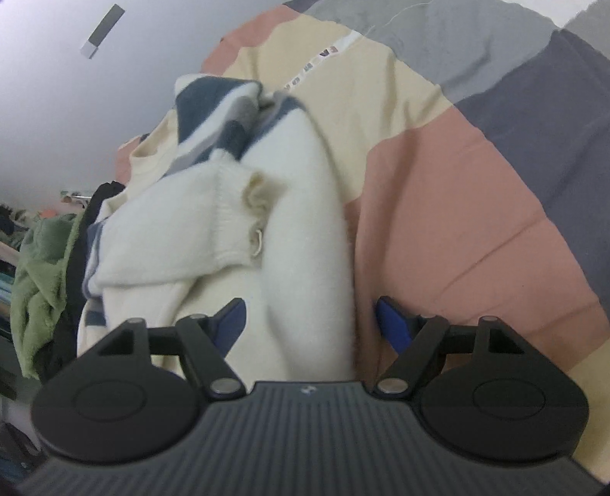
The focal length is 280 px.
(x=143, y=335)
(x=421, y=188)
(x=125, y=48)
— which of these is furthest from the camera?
(x=125, y=48)

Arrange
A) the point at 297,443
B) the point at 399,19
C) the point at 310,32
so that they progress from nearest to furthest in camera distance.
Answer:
1. the point at 297,443
2. the point at 399,19
3. the point at 310,32

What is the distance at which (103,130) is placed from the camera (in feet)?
4.29

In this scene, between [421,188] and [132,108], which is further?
[132,108]

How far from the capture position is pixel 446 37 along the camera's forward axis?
0.19 meters

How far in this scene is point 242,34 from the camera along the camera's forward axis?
463 millimetres

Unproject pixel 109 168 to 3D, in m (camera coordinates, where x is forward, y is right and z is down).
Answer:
(1.501, -1.283, -0.504)

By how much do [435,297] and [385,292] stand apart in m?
0.03

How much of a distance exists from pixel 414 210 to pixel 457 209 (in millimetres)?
25

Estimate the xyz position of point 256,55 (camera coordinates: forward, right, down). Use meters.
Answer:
(0.414, -0.087, -0.334)

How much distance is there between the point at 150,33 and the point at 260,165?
152.8 cm

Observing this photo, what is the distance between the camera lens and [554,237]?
9.8cm

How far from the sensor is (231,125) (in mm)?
251

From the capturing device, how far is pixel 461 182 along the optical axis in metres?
0.14

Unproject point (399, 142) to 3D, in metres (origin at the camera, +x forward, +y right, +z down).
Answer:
(0.165, 0.060, -0.066)

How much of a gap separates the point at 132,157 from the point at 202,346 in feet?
1.75

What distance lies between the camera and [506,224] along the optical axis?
4.63 inches

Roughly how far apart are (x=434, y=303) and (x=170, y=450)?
12.8 cm

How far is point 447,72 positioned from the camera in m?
0.18

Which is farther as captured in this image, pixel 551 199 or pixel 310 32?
pixel 310 32

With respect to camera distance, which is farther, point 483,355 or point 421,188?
point 421,188

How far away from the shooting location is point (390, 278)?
0.488 feet

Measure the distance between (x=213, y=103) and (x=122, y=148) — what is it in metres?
0.59
